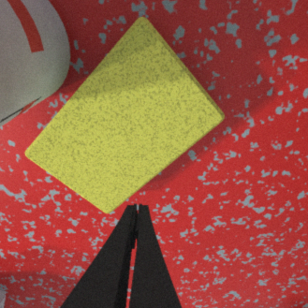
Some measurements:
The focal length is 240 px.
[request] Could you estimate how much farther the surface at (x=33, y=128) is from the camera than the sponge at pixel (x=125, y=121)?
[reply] 30 mm.
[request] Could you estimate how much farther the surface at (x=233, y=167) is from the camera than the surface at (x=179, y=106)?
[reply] 48 mm.
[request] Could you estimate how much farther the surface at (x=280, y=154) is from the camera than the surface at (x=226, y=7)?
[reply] 41 mm.
